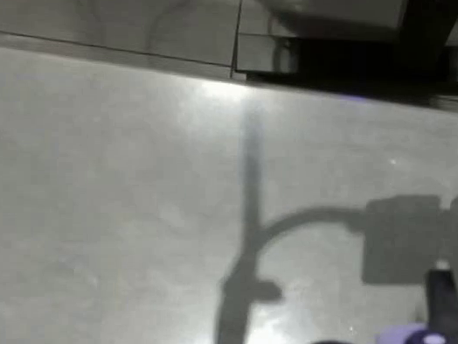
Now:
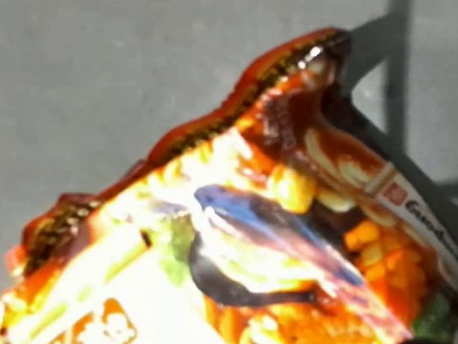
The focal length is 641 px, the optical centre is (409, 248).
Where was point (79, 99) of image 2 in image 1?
out of view
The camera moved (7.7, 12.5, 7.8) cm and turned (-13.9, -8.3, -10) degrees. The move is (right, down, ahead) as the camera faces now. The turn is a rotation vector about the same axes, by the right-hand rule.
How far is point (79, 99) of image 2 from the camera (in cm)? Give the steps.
In image 1: out of view, so can't triangulate
Estimated depth ≈ 19.3 cm
